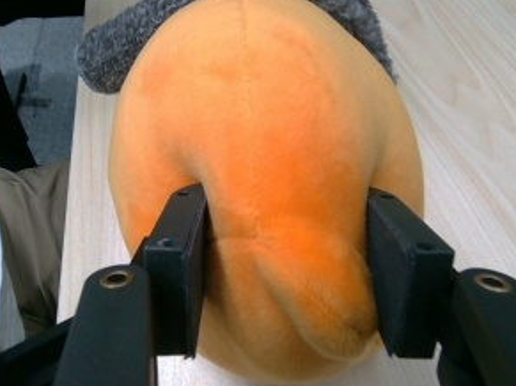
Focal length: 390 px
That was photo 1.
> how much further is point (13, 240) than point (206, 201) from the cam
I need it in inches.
Approximately 8.0 in.
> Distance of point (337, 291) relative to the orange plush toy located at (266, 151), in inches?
I'd say 1.3 in.
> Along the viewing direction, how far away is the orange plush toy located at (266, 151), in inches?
Around 3.3 in.
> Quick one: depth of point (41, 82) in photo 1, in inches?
Approximately 50.9 in.
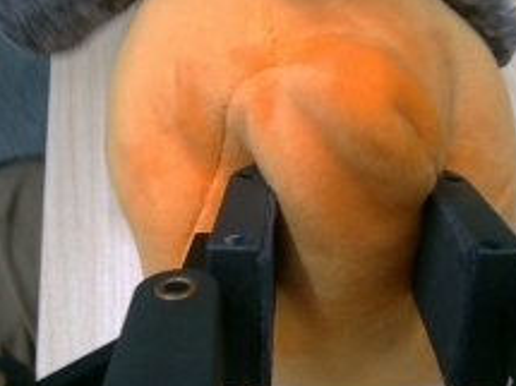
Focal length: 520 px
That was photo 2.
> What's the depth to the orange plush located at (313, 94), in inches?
It's 3.2 in away.
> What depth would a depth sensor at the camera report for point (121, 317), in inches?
The camera is 7.7 in from point (121, 317).
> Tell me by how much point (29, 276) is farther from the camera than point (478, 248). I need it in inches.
By about 9.2 in.
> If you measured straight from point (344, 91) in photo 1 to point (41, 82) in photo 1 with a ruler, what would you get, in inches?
Approximately 58.1 in.
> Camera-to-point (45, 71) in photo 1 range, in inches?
Roughly 52.1 in from the viewpoint.
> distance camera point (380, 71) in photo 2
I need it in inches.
Point (380, 71) in photo 2 sits about 3.2 in away.
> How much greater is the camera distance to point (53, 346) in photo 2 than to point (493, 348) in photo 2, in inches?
About 4.6 in further away.
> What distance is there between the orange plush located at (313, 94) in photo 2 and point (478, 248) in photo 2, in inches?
It comes to 1.3 in.
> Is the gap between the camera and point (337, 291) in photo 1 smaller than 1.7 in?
No
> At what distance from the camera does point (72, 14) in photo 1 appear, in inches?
Estimated at 47.5 in.
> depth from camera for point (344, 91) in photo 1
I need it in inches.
About 3.5 in from the camera.
